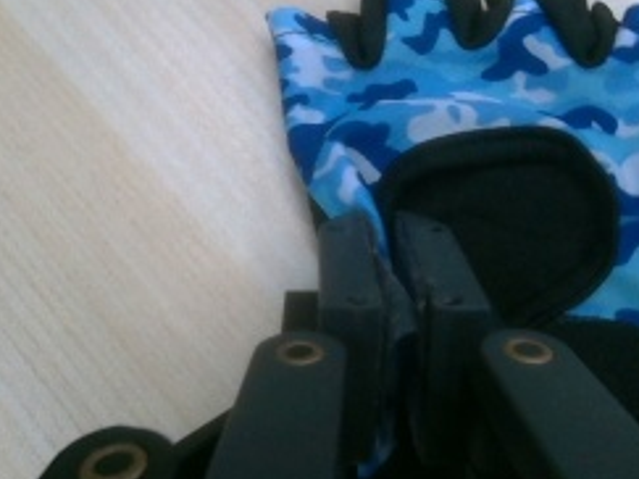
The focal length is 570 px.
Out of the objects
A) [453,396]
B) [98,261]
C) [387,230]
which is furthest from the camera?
[98,261]

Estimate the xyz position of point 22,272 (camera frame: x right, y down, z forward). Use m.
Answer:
(-0.061, 0.007, 0.118)

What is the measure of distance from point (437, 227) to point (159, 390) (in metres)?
0.062

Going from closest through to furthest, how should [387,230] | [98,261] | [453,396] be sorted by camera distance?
[453,396], [387,230], [98,261]

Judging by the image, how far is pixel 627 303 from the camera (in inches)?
3.65

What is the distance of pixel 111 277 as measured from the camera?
11.8cm

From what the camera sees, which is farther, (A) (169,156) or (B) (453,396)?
(A) (169,156)

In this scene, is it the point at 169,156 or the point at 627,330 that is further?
the point at 169,156

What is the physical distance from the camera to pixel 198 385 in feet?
0.367

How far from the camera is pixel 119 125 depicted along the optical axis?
5.08 inches

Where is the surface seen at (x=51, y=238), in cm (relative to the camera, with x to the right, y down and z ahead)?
(-5.6, 0.0, 12.1)

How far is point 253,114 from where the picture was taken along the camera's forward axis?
0.428ft

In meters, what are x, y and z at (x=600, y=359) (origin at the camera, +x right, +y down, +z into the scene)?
(0.042, 0.018, 0.086)

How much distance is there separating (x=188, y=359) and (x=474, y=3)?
0.335 ft

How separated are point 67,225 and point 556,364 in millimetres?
99

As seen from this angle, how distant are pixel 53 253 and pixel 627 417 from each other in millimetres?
107

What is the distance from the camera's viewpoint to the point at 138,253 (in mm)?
120

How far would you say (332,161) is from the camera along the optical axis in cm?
9.8

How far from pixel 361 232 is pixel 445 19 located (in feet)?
0.214

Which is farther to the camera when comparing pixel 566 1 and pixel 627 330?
pixel 566 1

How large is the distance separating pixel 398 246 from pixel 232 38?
7.4 cm

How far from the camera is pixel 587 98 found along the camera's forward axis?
12.4 cm

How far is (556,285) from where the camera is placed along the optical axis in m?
0.094
